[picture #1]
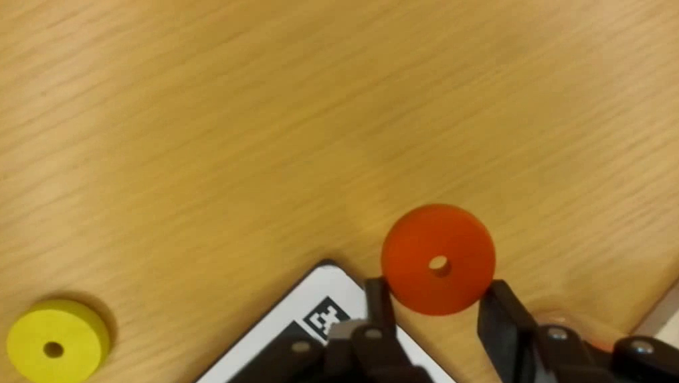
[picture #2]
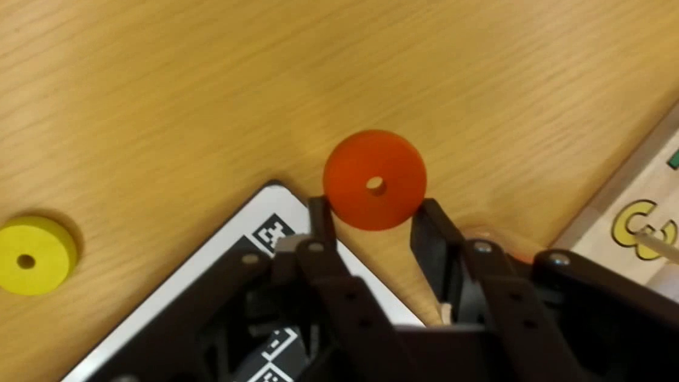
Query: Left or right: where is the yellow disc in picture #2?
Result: left
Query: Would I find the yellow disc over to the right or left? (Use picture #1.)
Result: left
